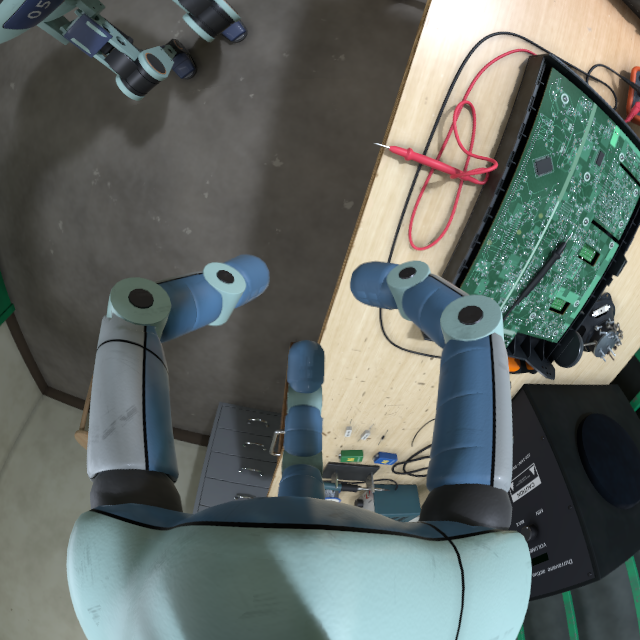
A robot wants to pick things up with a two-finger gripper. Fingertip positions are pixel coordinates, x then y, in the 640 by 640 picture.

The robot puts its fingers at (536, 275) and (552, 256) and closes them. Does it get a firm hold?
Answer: No

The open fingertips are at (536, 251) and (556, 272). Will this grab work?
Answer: Yes

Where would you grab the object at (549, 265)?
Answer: [[529, 262], [547, 281]]

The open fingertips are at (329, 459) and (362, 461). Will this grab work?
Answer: No

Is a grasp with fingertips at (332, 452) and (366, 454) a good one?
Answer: Yes

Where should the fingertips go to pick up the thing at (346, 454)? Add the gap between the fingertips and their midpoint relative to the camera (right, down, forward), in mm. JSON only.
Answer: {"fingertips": [[330, 452], [369, 454]], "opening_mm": 82, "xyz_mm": [61, 269, 578]}

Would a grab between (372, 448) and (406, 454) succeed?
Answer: No

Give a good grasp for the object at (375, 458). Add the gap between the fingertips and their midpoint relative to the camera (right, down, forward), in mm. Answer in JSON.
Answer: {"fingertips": [[368, 451], [401, 458]], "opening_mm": 87, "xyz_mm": [136, 280, 586]}

